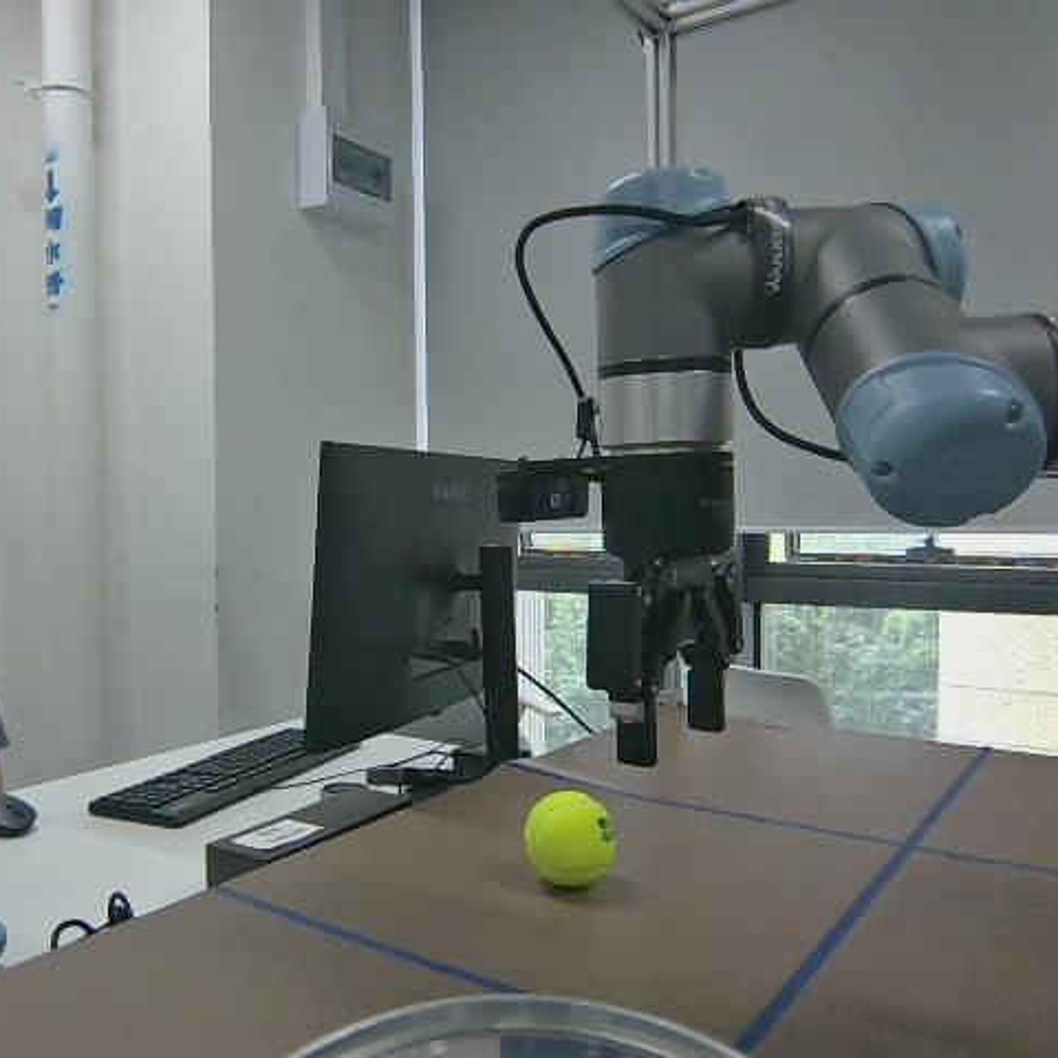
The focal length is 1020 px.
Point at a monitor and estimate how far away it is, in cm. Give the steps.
Position in the image: (413, 567)
Endpoints: (411, 721), (427, 453)
Apparent size = √((427 - 411)² + (721 - 453)²) = 268 px
True size ≈ 31.5 cm
Distance from the camera = focal length × true size / apparent size = 1020 × 31.5 / 268 = 119.9 cm
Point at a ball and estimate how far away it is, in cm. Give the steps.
Position in the image: (569, 836)
Endpoints: (570, 792), (570, 887)
Apparent size = 887 - 792 = 95 px
True size ≈ 6.7 cm
Distance from the camera = focal length × true size / apparent size = 1020 × 6.7 / 95 = 71.9 cm
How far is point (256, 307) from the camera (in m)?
2.477
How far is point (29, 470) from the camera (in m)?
2.588
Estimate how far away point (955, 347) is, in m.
0.464
